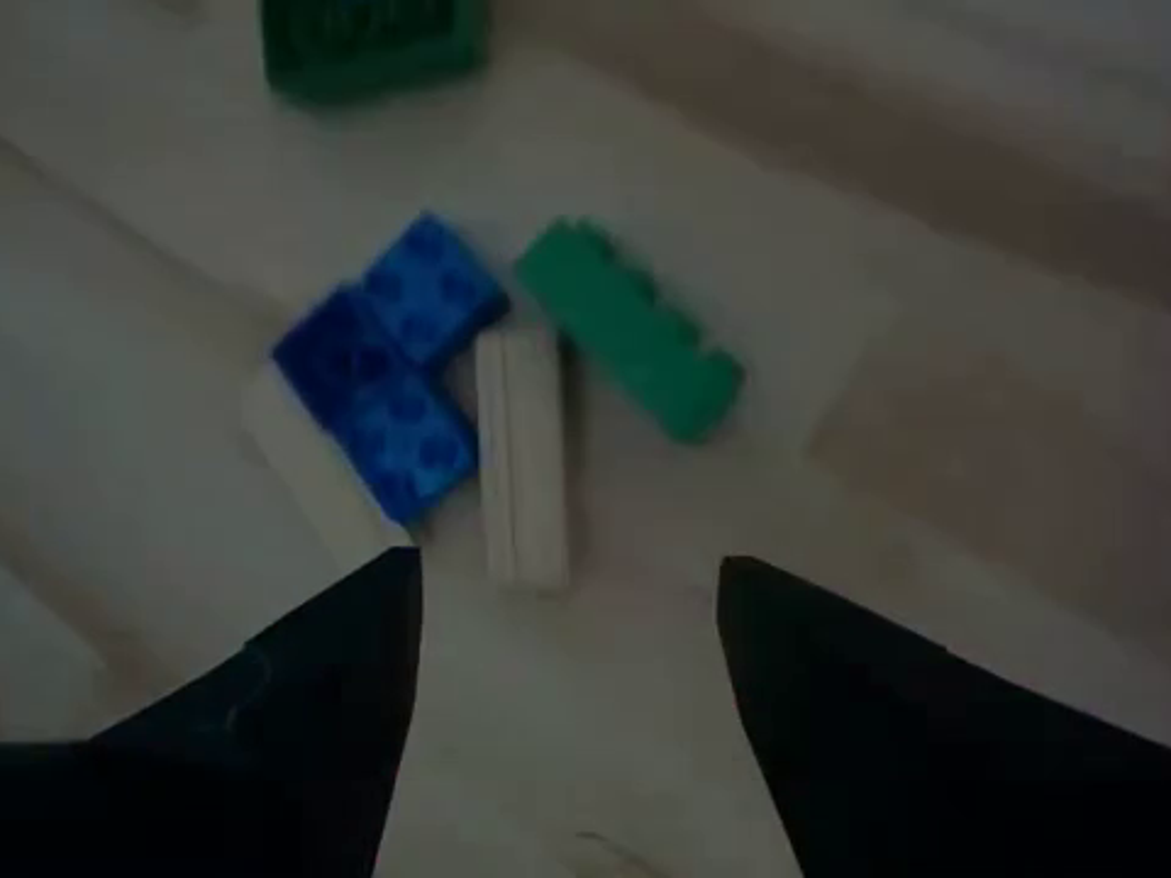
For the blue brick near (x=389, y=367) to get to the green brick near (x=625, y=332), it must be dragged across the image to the right.
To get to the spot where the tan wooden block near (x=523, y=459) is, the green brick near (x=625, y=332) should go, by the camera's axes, 2.5 centimeters left, 3.2 centimeters down and 3.1 centimeters forward.
